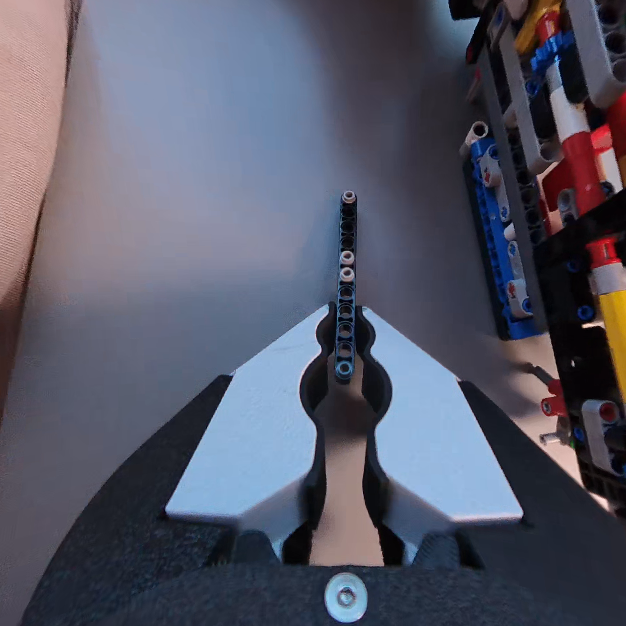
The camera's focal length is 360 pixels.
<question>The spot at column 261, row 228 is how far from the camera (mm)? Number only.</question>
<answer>173</answer>
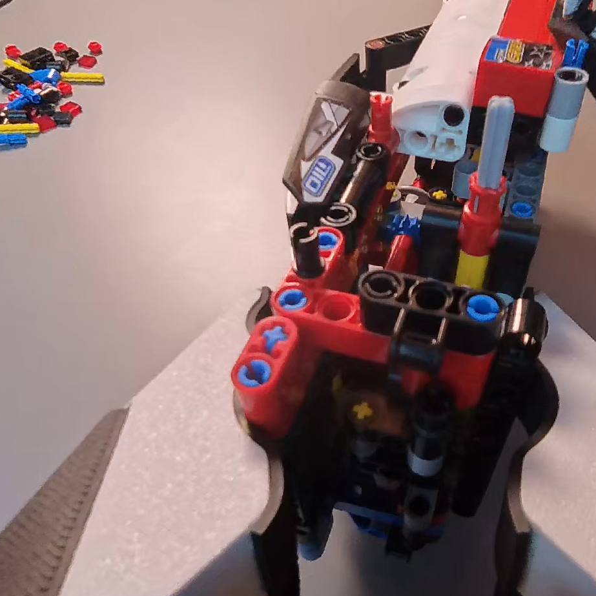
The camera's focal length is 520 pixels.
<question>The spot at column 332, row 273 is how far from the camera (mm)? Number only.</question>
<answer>98</answer>
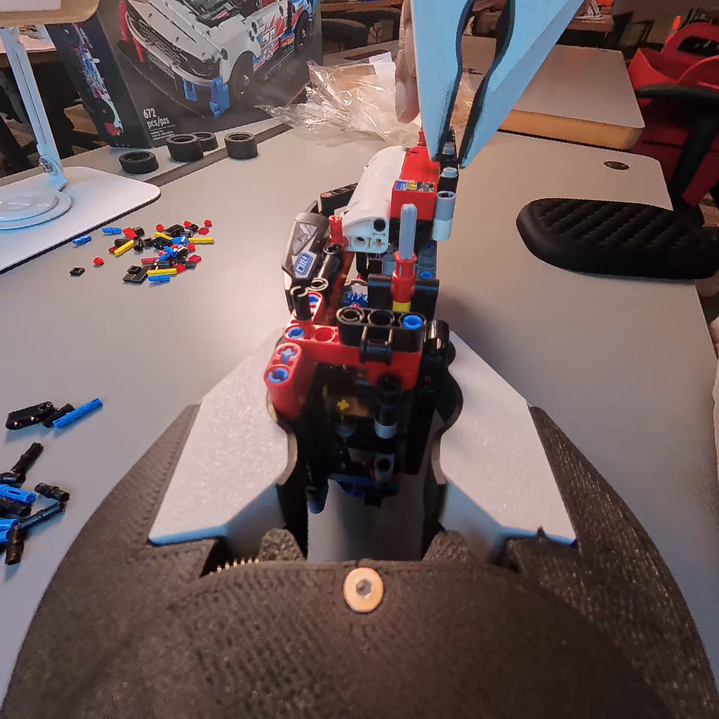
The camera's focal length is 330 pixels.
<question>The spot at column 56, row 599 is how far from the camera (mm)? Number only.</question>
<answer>53</answer>
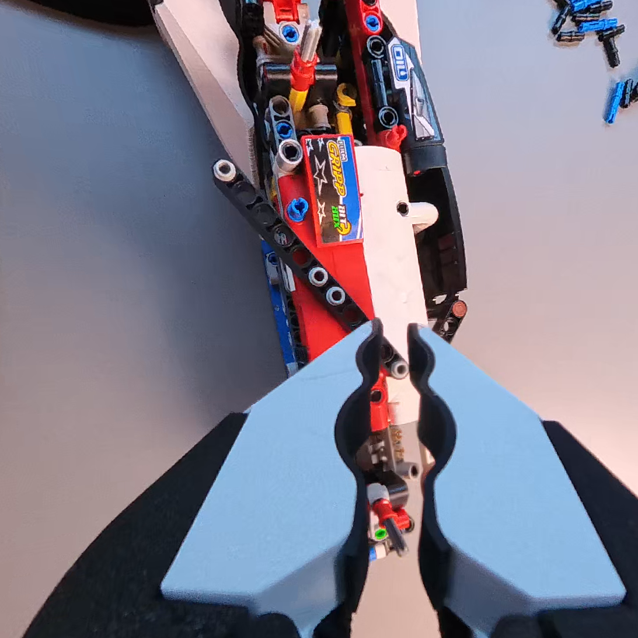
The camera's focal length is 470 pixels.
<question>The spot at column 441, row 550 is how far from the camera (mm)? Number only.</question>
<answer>65</answer>
